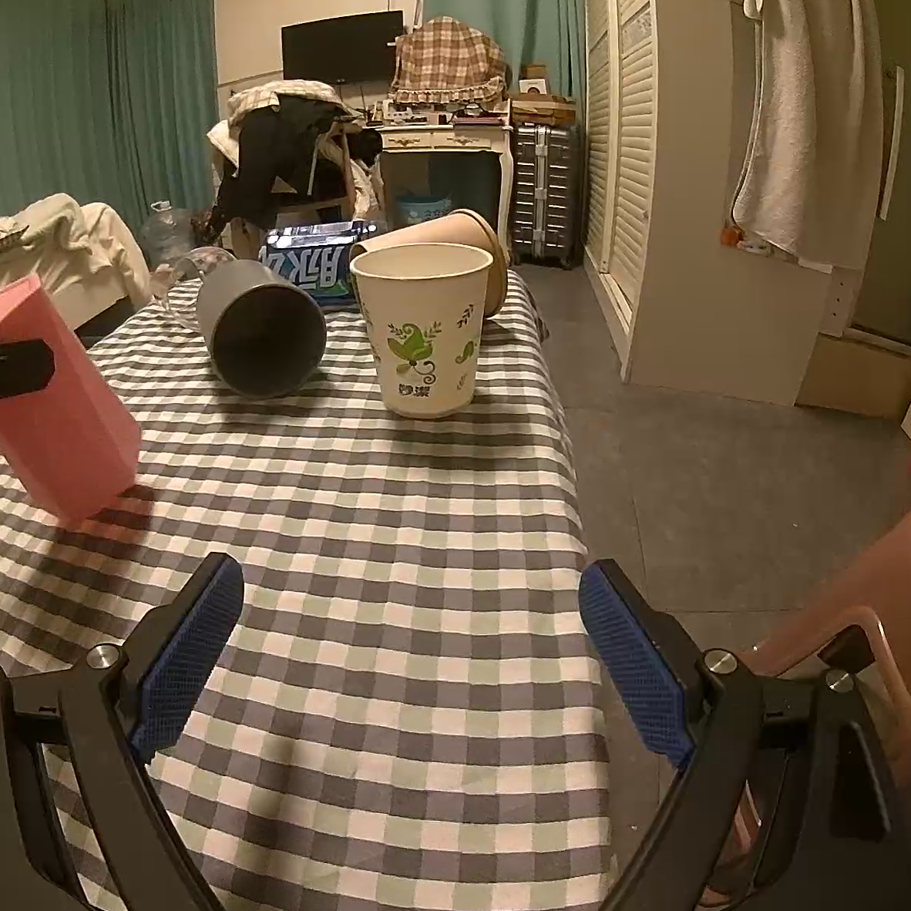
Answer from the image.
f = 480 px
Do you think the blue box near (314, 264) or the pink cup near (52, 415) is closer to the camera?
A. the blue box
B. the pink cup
B.
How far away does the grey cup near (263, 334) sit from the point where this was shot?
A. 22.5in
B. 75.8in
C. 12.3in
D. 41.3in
C.
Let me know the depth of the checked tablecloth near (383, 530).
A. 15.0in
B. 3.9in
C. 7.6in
C.
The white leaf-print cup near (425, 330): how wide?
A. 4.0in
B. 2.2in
B.
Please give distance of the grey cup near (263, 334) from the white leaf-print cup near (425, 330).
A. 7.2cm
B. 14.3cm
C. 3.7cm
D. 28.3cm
B.
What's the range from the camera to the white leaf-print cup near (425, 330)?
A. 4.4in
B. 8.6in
B.
